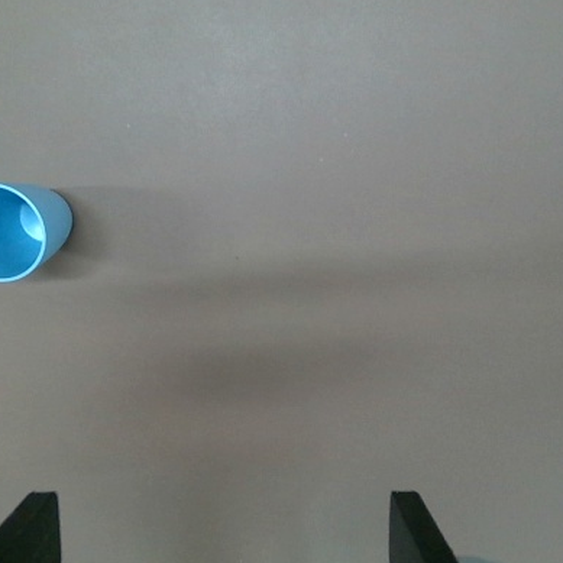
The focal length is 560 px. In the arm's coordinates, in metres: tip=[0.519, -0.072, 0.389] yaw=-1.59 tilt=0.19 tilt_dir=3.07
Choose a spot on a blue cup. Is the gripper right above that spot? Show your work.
Blue cup: pixel (5, 227)
Where the gripper would land: (255, 243)
Offset right in the picture: about -0.228 m
Offset up in the picture: about 0.026 m
Picture right, in the arm's axes = (cos(yaw), sin(yaw)) = (cos(-1.59), sin(-1.59)) = (-0.019, -1.000)
Picture up, in the arm's axes = (-sin(yaw), cos(yaw)) = (1.000, -0.019)
Move = offset right * picture right + offset up * picture up = -0.228 * (-0.019, -1.000) + 0.026 * (1.000, -0.019) = (0.030, 0.228) m
Target = tip + move = (0.519, -0.072) + (0.030, 0.228) = (0.549, 0.156) m
Distance to move = sqrt(0.030^2 + 0.228^2) = 0.230 m
Lined up (within 0.02 m)? 0.230 >= 0.02, so no
